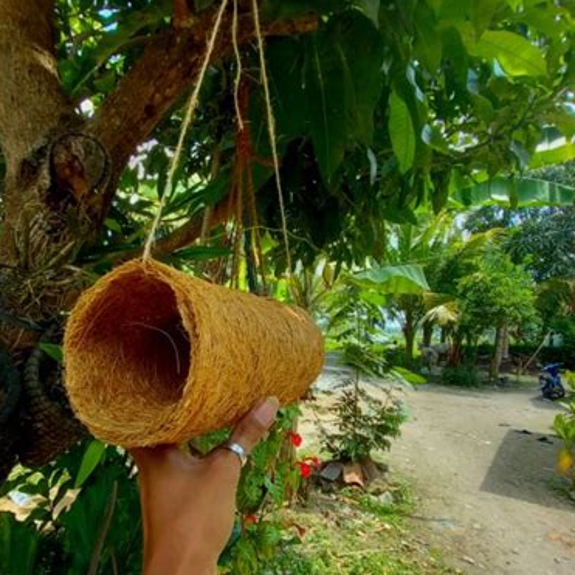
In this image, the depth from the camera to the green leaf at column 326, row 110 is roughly 78.3 centimetres.
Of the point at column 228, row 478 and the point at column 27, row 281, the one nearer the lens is the point at column 228, row 478.
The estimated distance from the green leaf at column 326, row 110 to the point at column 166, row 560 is 57.1 centimetres.
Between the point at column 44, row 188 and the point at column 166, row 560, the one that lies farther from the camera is the point at column 44, row 188.
